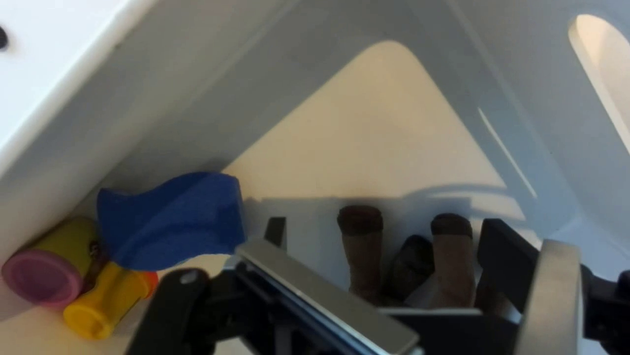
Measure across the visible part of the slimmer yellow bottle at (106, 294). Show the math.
True size ~ 3.5 cm
Edge pixels: (95, 284), (126, 313)
Size in the image = sqrt((126 - 95)**2 + (313 - 284)**2) = 42 px
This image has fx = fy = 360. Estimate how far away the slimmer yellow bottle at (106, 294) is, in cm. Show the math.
Distance = focal length * true size / size in the image = 360 * 3.5 / 42 = 30.0 cm
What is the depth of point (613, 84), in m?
0.239
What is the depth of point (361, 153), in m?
0.272
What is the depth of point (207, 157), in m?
0.282
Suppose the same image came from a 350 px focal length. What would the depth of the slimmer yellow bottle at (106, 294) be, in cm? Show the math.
Distance = focal length * true size / size in the image = 350 * 3.5 / 42 = 29.2 cm
